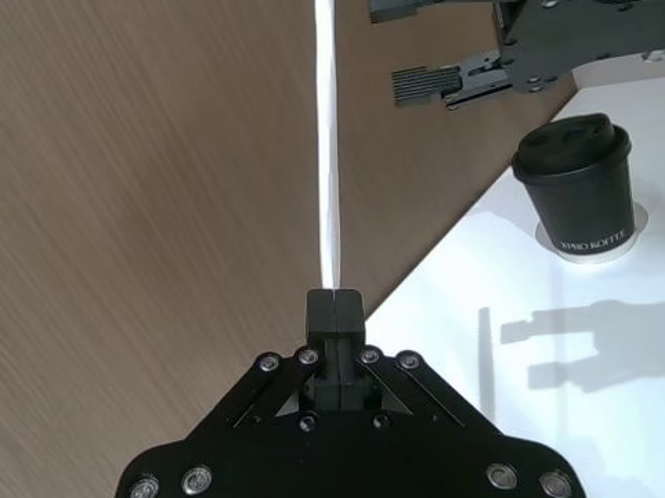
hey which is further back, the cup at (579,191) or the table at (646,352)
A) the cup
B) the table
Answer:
A) the cup
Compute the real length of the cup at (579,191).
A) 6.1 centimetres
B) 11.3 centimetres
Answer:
B) 11.3 centimetres
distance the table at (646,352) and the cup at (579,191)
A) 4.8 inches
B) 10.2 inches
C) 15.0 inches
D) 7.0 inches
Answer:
A) 4.8 inches
